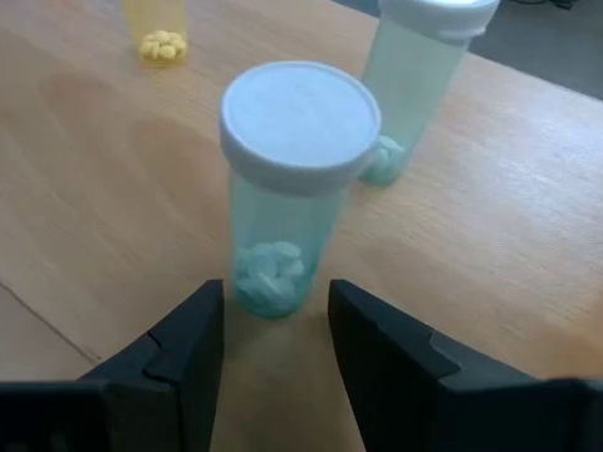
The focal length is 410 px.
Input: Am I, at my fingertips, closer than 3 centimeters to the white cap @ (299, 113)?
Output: nope
